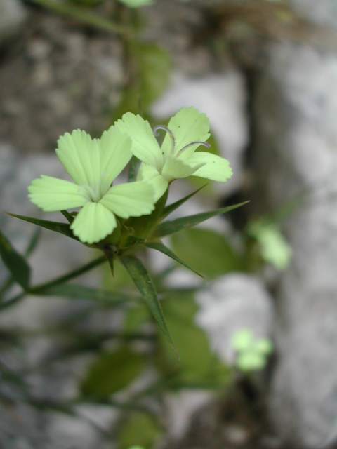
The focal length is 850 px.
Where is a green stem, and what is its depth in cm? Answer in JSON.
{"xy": [68, 276], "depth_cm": 16.5}
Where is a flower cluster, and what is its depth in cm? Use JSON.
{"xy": [111, 163], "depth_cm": 14.2}
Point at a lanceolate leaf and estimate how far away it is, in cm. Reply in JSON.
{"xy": [82, 293], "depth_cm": 17.9}
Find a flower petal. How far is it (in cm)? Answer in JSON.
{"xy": [113, 155], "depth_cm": 14.2}
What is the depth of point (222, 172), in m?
0.146
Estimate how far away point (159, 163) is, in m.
0.149
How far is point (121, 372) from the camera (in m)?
0.264
